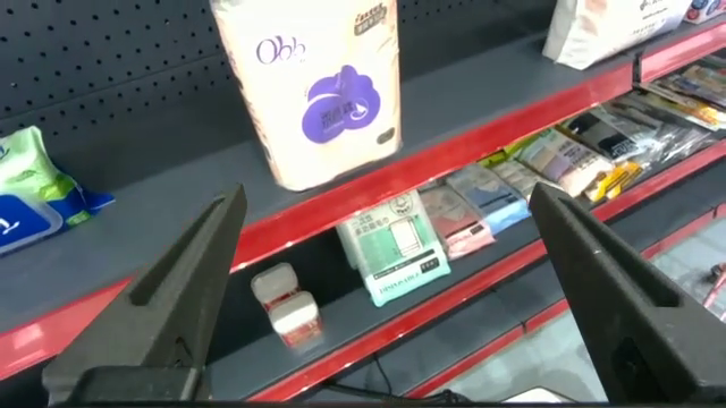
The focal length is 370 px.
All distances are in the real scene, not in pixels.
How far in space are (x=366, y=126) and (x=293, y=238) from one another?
0.14 m

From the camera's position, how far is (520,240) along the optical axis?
2.744 ft

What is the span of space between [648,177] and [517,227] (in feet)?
1.26

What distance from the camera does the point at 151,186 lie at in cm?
43.7

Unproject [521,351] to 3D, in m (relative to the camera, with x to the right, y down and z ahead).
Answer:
(0.483, 0.430, 1.128)

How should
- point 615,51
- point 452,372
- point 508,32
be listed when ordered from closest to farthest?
1. point 615,51
2. point 508,32
3. point 452,372

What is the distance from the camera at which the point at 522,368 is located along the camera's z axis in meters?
1.10

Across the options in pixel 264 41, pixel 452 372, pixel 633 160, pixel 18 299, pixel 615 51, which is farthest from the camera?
pixel 452 372

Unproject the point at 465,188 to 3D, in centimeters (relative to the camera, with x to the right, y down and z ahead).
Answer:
(24.7, -5.4, 89.1)

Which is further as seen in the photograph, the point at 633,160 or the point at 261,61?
the point at 633,160

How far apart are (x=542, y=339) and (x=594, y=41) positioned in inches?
37.01

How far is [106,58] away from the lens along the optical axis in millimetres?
492

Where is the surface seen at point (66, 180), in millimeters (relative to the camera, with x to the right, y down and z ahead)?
(-304, -31, 377)

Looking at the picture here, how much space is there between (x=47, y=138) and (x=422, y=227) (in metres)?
0.64

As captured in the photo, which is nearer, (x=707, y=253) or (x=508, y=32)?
(x=508, y=32)

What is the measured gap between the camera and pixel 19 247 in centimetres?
38.7

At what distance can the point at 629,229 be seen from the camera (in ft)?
4.23

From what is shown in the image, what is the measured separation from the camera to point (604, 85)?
0.51 m

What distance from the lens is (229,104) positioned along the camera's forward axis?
0.54m

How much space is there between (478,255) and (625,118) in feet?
1.99

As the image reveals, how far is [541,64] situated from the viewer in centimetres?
52.5

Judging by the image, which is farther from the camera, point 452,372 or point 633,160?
point 452,372

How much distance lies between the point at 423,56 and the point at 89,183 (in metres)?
0.49
